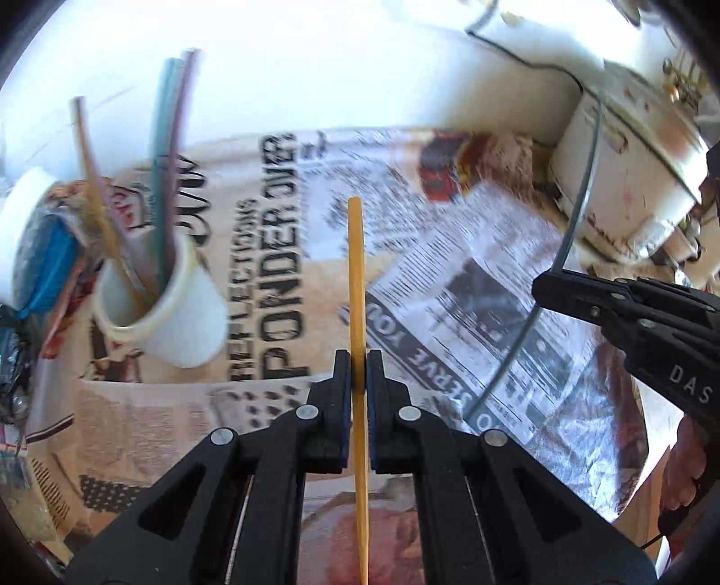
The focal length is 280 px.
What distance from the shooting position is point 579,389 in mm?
215

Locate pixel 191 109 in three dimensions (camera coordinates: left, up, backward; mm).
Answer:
(203, 216, -232)

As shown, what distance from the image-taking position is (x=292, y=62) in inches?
8.79

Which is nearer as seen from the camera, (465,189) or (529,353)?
(529,353)

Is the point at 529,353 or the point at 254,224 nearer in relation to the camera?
the point at 529,353

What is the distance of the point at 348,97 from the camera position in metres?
0.280

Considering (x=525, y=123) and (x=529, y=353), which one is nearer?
(x=529, y=353)

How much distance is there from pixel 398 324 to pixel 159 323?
18.8 cm

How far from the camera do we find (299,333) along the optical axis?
230mm

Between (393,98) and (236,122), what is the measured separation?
20.0cm

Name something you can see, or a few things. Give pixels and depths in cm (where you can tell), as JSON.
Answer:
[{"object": "white cup", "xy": [166, 306], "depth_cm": 13.5}, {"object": "thin grey utensil", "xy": [580, 198]}, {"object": "yellow stick-like utensil", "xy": [355, 269]}]

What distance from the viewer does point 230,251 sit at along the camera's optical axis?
0.871 ft

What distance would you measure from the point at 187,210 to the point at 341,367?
30.8 centimetres

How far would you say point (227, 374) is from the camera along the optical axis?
0.678 feet

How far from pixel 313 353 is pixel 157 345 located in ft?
0.410

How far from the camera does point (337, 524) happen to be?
0.507ft

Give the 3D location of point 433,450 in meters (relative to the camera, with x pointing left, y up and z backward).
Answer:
(-0.020, -0.045, -0.066)

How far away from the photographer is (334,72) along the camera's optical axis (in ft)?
0.809
